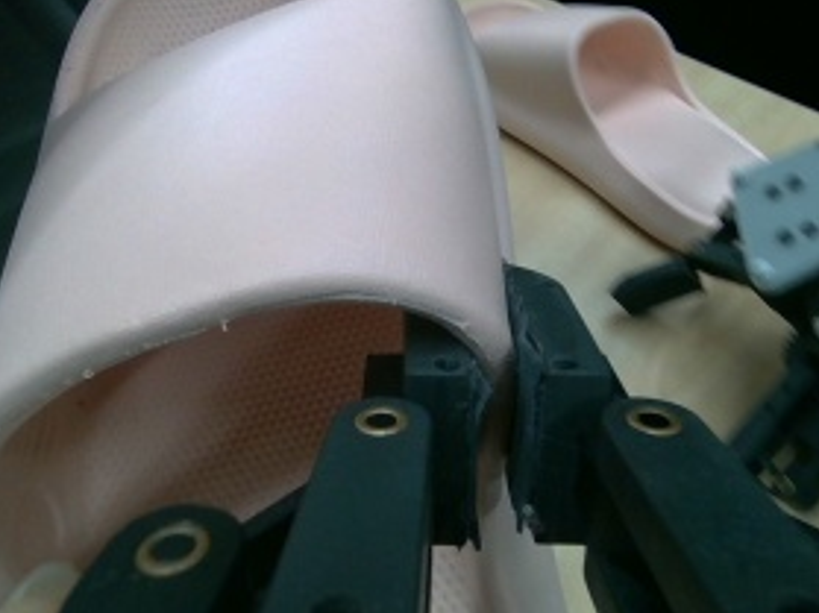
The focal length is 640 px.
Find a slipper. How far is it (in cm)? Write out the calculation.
Pixel: (594, 101)
Edges: (559, 162), (658, 24)
Apparent size = sqrt((658 - 559)^2 + (162 - 24)^2) = 170 px
Physical size ≈ 10.2 cm
Depth = focal length * physical size / apparent size = 640 * 10.2 / 170 = 38.4 cm
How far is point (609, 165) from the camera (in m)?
0.377
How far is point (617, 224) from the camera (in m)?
0.379
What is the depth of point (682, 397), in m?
0.309
